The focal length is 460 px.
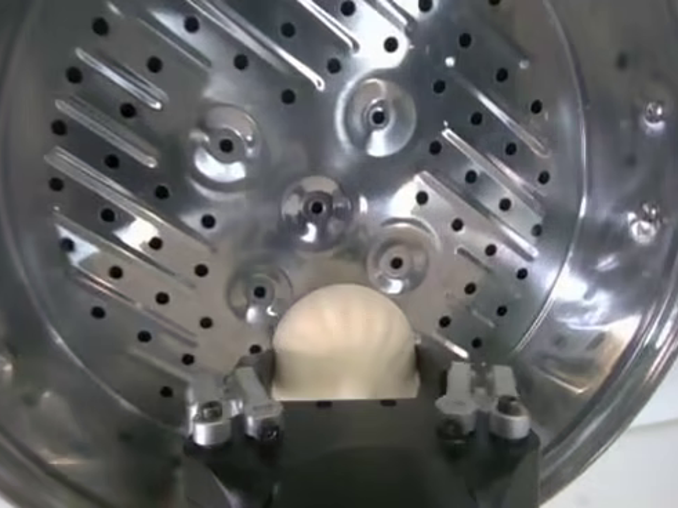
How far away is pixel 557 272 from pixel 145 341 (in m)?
0.217

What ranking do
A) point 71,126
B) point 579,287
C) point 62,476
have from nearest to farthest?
point 62,476 → point 71,126 → point 579,287

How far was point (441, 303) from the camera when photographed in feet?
0.795

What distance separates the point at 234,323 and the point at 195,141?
0.092 metres

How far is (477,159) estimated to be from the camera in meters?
0.226

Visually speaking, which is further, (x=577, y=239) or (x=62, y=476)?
(x=577, y=239)

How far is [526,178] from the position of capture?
0.232 m

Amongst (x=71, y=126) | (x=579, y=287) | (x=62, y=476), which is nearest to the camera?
(x=62, y=476)

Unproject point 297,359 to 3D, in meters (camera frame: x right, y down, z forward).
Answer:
(-0.020, 0.052, 0.221)

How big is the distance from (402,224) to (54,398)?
0.179 meters

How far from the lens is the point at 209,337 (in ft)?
0.768

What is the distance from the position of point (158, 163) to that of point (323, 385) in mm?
128

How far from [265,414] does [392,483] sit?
0.046 meters

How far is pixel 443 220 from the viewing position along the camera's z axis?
0.231 meters

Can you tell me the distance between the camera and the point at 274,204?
8.54 inches

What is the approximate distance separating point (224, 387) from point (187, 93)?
0.414 ft

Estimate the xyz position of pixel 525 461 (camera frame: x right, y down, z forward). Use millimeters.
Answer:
(55, 61, 133)

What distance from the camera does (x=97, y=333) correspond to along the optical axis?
0.219 metres

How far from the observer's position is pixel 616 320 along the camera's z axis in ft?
0.694

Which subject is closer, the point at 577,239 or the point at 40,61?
the point at 40,61

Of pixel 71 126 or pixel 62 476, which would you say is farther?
pixel 71 126

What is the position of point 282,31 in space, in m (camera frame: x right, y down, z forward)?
(-0.025, -0.098, 0.200)

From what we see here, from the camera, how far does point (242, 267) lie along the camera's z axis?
22.3 centimetres
